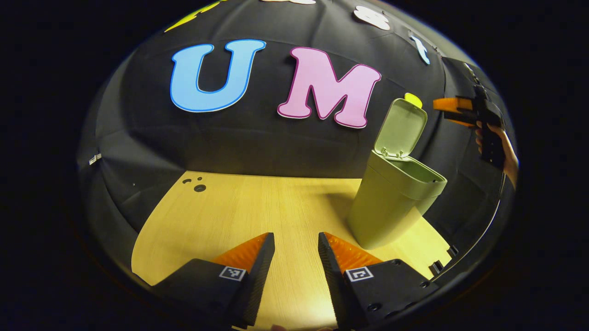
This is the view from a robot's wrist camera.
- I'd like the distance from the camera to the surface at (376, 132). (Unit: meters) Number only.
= 0.565
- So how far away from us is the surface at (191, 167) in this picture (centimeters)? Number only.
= 56.3
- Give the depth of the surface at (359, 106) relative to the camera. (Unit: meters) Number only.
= 0.480
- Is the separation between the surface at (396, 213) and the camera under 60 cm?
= yes
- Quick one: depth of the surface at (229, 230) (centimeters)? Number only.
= 35.9
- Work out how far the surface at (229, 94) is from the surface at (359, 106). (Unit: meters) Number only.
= 0.465
